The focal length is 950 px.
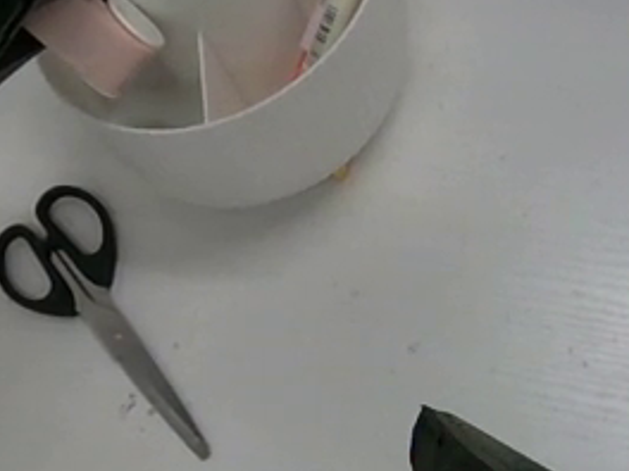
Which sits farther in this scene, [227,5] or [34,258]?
[34,258]

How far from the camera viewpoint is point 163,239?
1.445 feet

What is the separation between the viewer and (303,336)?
40.6 centimetres

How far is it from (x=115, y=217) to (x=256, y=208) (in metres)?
0.071

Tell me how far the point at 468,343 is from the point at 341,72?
0.394 ft

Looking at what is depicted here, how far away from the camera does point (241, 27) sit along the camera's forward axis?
366 mm

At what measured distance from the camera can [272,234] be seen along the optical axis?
42.9 centimetres

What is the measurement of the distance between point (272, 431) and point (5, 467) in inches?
5.07

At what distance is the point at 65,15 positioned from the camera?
0.307m

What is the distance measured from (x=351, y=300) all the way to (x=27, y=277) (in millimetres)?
162

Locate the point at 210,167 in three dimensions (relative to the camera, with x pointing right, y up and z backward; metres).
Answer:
(-0.041, 0.026, -0.372)

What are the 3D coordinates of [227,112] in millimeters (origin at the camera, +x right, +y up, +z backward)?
(-35, 48, -373)

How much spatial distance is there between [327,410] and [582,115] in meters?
0.162

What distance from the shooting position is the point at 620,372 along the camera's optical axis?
1.219ft

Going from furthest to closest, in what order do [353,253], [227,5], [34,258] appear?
[34,258] → [353,253] → [227,5]

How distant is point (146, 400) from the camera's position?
41.1cm

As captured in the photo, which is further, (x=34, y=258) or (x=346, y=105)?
(x=34, y=258)

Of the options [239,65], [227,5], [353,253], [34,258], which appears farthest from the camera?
[34,258]

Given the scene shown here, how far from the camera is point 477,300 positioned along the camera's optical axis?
0.395 m

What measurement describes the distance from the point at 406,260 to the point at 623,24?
0.445ft

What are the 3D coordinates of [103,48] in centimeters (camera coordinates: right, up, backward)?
(-7.1, 6.2, -31.4)

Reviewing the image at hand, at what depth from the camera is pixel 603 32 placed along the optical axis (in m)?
0.429

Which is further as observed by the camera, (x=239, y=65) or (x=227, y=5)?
(x=239, y=65)
